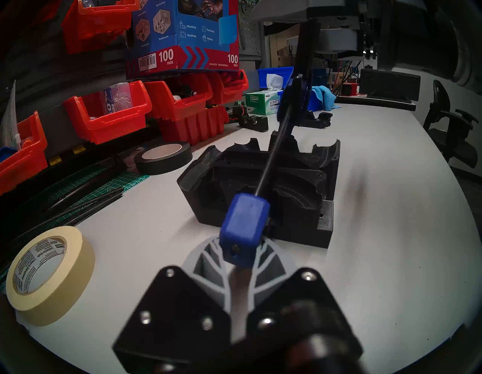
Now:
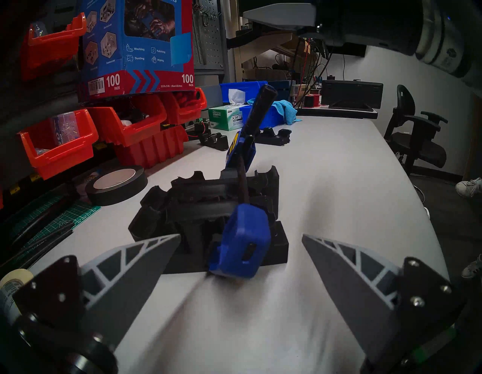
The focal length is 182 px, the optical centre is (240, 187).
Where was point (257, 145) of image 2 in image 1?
[295, 128]
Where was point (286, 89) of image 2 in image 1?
[323, 76]
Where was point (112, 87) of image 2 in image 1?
[164, 62]
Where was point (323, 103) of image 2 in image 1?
[361, 92]
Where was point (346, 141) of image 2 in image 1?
[387, 128]
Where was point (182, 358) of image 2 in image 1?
[242, 305]
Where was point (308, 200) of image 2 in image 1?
[355, 175]
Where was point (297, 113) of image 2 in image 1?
[336, 100]
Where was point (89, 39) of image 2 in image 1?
[139, 16]
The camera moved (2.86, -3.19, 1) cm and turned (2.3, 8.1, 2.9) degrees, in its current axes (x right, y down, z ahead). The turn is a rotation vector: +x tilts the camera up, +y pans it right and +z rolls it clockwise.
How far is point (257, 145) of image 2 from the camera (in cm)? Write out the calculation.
In image 1: (295, 128)
Lens distortion: small
With the camera's turn undone = (295, 128) rotated by (-2.3, -8.1, -2.9) degrees = (265, 136)
Disparity in y = 136 - 145 = -9 px, too small to triangulate
Estimated depth ≈ 48.9 cm
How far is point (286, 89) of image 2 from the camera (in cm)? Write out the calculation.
In image 1: (323, 76)
Lens distortion: too large to triangulate
Estimated depth ≈ 94.6 cm
